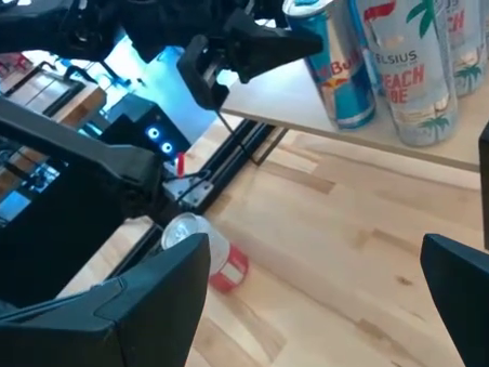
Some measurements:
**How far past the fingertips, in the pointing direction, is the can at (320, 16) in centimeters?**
21.6 centimetres

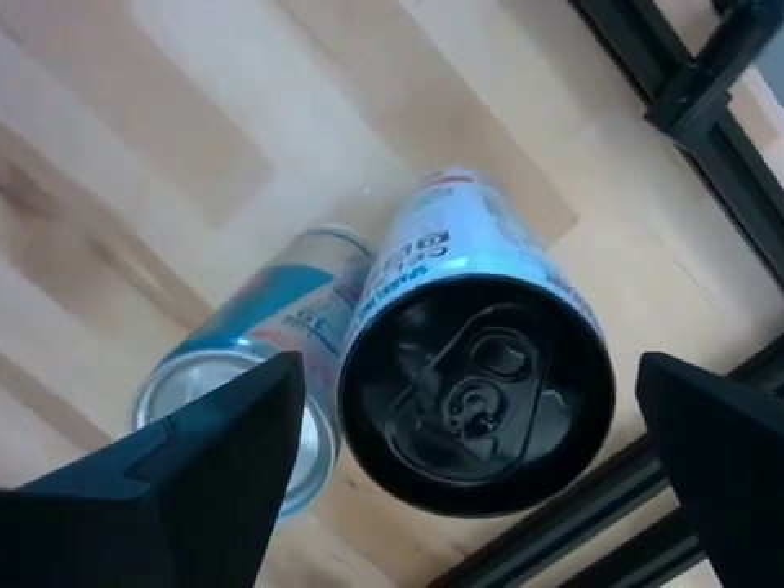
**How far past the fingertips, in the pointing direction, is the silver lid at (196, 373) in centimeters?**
2.1 centimetres

